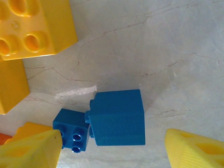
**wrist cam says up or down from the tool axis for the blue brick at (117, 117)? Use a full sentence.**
Seen from the hand camera, aiming at the blue brick at (117, 117) calls for a shift up.

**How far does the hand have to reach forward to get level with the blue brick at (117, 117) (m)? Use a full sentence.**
The forward offset of the blue brick at (117, 117) from the gripper's fingertips along the approach axis is 0.007 m.

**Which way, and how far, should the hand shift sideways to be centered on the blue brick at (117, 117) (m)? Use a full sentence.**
Laterally, the blue brick at (117, 117) lies away from the gripper tips by 0.003 m right.

